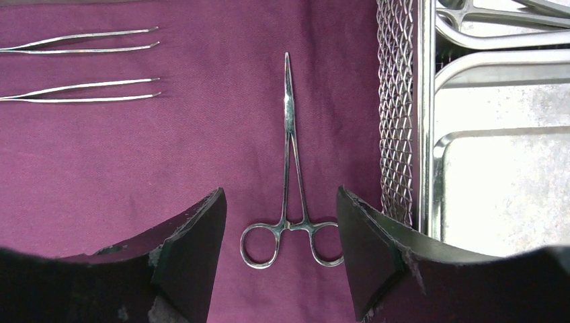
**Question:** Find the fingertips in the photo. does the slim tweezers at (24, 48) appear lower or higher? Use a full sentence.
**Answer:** In the photo, the slim tweezers at (24, 48) appears higher than the fingertips.

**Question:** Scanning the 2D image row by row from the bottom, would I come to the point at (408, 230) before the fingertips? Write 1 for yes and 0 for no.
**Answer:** 1.

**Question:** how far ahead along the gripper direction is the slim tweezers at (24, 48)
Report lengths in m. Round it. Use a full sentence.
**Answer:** The slim tweezers at (24, 48) lies ahead of the gripper tips, along the gripper axis, by 0.07 metres.

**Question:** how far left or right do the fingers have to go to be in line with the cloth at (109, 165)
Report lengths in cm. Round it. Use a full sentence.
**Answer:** Centering the tool tip on the cloth at (109, 165) calls for a sideways translation of 10 centimetres left.

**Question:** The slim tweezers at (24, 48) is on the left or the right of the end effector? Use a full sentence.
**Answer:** Aligning the TCP with the slim tweezers at (24, 48) requires a shift to the left.

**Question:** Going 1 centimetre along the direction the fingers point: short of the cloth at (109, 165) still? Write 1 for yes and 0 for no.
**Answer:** 1

